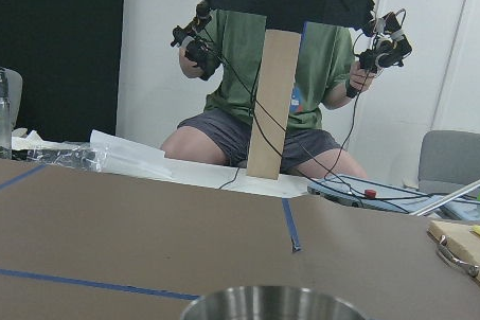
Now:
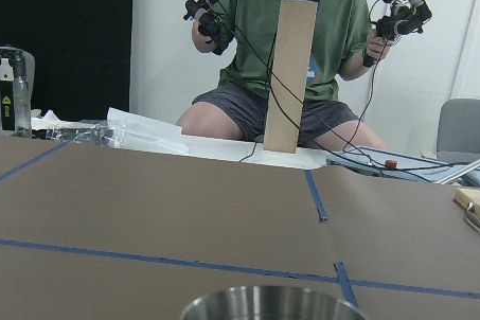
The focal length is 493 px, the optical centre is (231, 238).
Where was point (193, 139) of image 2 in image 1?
[176, 163]
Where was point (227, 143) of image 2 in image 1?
[210, 168]
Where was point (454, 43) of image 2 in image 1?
[435, 77]
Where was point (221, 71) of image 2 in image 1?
[208, 97]
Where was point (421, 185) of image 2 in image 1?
[396, 217]
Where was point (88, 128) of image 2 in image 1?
[70, 150]
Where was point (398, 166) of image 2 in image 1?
[378, 196]
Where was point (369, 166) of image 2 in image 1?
[349, 195]
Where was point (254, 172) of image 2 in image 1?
[233, 199]
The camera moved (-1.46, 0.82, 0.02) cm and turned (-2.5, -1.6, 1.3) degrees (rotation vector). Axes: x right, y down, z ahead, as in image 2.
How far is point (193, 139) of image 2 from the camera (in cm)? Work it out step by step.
Same point in image 1: (176, 163)
Lens distortion: small
With the camera's turn undone = (176, 163) rotated by (2.5, 1.6, -1.3) degrees = (188, 142)
Parallax in x = 188 - 193 = -5 px, too small to triangulate
Depth: about 144.9 cm
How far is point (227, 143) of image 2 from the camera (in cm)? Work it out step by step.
Same point in image 1: (210, 168)
Lens distortion: small
With the camera's turn undone = (210, 168) rotated by (2.5, 1.6, -1.3) degrees = (222, 146)
Parallax in x = 222 - 227 = -5 px, too small to triangulate
Depth: about 142.9 cm
